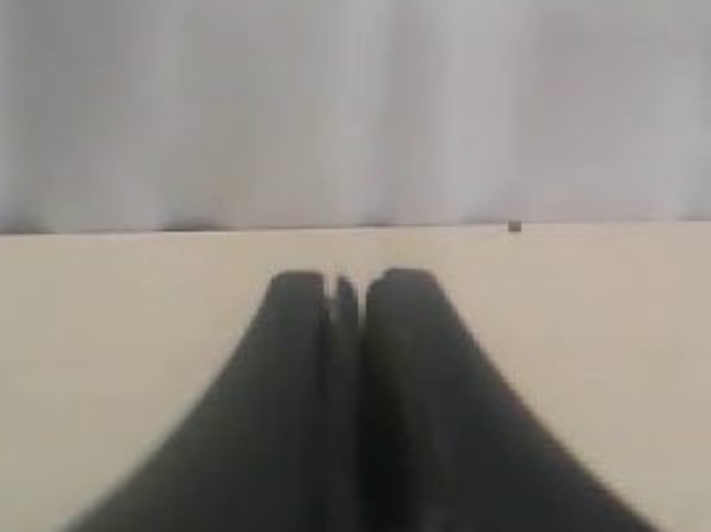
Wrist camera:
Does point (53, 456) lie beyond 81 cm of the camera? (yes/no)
no
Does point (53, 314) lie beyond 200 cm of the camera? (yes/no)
no
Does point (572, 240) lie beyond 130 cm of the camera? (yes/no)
no
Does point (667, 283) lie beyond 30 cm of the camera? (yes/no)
yes
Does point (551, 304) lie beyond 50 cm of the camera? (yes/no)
yes
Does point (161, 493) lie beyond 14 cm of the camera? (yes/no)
no
